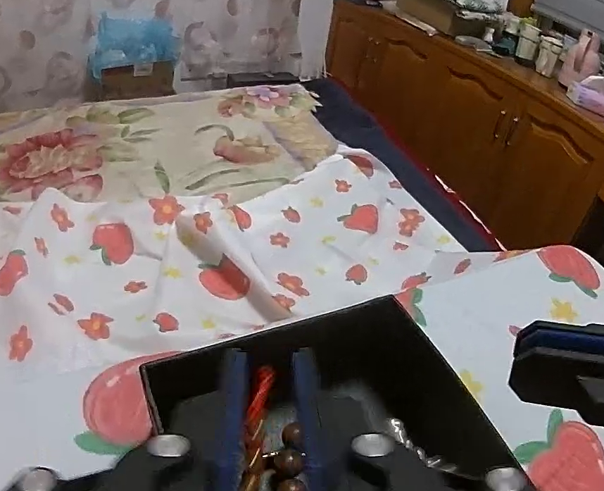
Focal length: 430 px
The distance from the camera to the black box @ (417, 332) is 20.1 centimeters.
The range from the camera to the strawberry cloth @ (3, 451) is 16.3 centimeters.
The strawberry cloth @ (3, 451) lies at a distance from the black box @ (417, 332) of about 21.9 centimeters.
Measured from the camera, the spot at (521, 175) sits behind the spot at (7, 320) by 86.7 centimeters.
